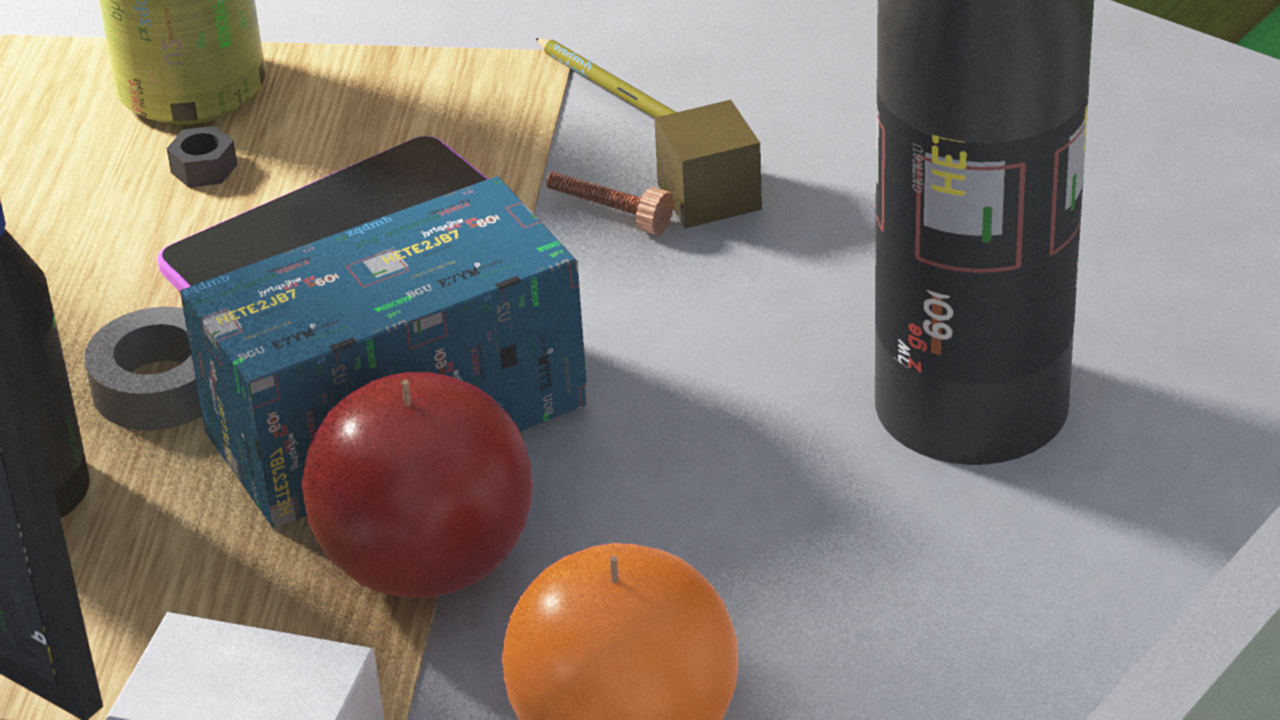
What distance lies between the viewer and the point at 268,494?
109.7 centimetres

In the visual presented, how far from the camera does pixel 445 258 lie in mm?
1115

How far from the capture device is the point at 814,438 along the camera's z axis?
1137 mm

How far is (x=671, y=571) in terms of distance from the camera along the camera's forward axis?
0.981 m

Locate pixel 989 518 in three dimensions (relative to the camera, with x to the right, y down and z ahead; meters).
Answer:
(0.131, 0.059, 1.097)

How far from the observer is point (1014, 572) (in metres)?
1.074

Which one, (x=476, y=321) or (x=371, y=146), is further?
(x=371, y=146)

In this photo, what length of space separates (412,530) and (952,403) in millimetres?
216

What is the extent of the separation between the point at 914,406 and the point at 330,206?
28.7 cm

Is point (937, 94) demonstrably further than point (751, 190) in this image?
No

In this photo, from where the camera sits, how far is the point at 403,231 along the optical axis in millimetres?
1129

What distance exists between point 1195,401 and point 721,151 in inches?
8.91

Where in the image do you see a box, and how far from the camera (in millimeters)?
[382, 319], 1087 millimeters

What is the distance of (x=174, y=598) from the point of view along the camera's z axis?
1.081m

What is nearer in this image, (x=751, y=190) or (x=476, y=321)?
(x=476, y=321)

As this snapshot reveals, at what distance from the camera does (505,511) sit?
104.2 centimetres

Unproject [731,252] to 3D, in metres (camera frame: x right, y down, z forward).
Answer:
(0.038, -0.045, 1.232)

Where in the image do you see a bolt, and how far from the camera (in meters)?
[644,208], 1.233 meters

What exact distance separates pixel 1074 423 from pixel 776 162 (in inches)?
8.34
